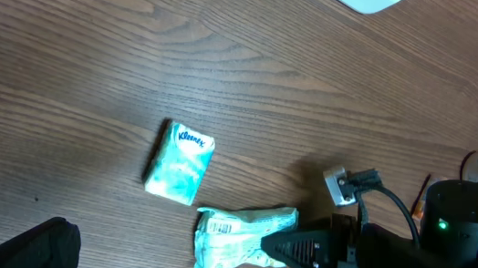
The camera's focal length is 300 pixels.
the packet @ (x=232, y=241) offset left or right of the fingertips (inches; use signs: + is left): -0.8
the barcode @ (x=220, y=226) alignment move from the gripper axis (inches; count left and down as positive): [-0.3, 6.5]
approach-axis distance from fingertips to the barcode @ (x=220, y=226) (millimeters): 175
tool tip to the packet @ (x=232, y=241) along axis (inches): 6.7
